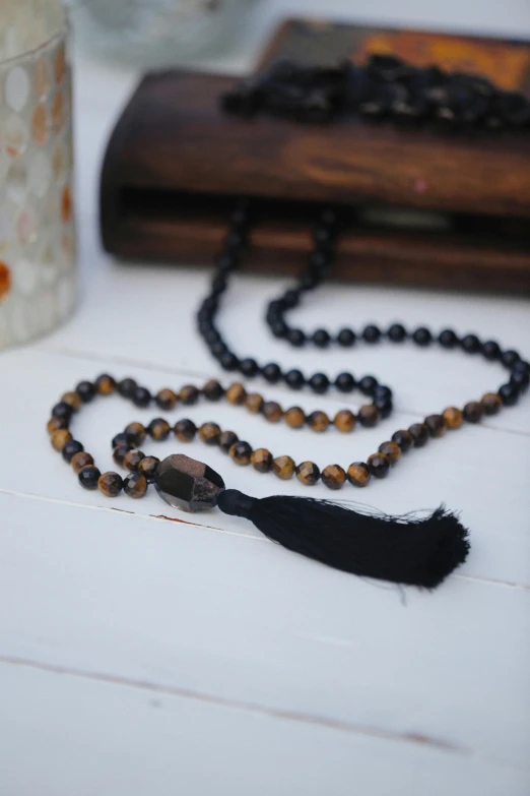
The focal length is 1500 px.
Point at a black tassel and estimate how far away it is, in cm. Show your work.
Position in the image: (357, 536)
Endpoints: (219, 507), (465, 558)
Size in pixels = √((465 − 219)² + (558 − 507)²) = 251 px
Actual size ≈ 7.9 cm
Distance = focal length × actual size ÷ size in pixels = 1500 × 7.9 ÷ 251 = 47.2 cm
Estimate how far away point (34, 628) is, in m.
0.451
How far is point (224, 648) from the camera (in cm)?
44.8
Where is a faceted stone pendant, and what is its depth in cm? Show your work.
Position in the image: (188, 483)
Endpoints: (156, 471), (217, 495)
Size in pixels = √((217 − 156)² + (495 − 471)²) = 66 px
Actual size ≈ 2.1 cm
Distance = focal length × actual size ÷ size in pixels = 1500 × 2.1 ÷ 66 = 47.7 cm
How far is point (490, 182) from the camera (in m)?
0.576
